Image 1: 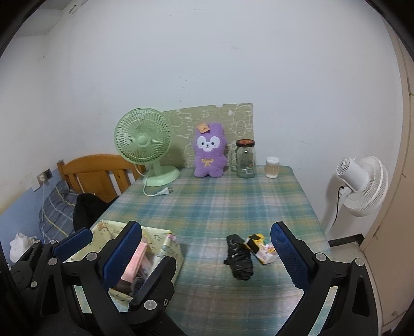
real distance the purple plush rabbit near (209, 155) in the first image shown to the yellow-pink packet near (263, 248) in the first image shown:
423 mm
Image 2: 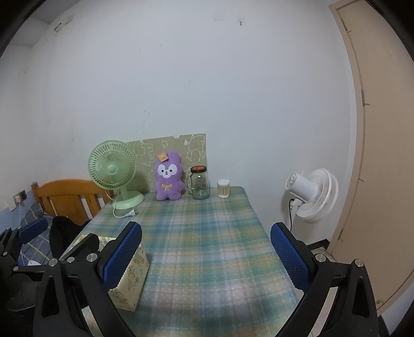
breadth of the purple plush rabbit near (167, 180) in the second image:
132 mm
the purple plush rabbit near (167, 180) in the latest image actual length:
222 mm
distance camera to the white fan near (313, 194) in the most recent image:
646 mm
